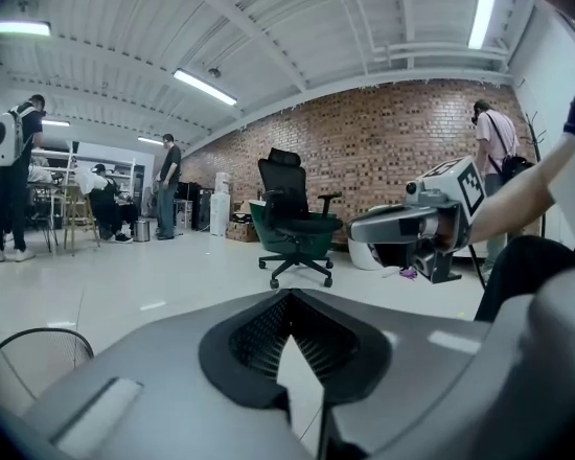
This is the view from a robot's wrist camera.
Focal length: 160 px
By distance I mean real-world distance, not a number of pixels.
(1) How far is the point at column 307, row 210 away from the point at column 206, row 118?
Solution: 3.88 m
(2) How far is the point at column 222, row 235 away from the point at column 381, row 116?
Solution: 3.32 m
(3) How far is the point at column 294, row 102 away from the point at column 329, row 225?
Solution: 2.57 m
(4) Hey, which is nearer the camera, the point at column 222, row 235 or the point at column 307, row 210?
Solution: the point at column 307, row 210
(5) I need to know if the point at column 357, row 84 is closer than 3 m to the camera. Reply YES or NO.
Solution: YES
